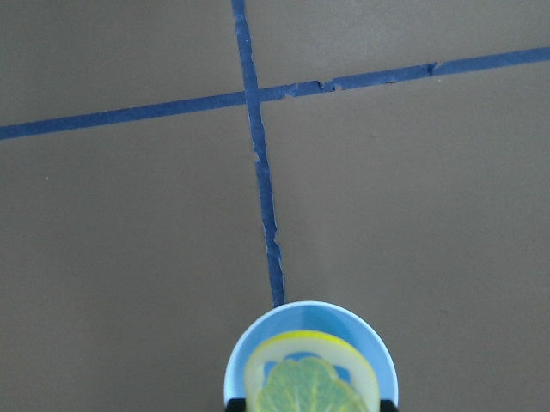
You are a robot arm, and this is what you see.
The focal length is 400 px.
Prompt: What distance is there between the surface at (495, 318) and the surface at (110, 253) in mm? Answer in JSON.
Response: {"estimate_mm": 260}

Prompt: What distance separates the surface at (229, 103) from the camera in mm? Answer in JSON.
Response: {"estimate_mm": 281}

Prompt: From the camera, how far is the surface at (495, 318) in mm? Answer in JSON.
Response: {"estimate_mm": 259}

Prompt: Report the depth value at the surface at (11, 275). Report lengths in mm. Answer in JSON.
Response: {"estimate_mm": 272}

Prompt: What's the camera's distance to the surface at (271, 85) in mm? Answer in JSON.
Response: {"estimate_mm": 282}

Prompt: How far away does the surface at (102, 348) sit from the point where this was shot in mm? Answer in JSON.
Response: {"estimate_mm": 264}

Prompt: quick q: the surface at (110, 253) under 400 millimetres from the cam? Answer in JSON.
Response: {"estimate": true}

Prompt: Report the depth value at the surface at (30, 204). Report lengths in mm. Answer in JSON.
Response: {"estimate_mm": 277}

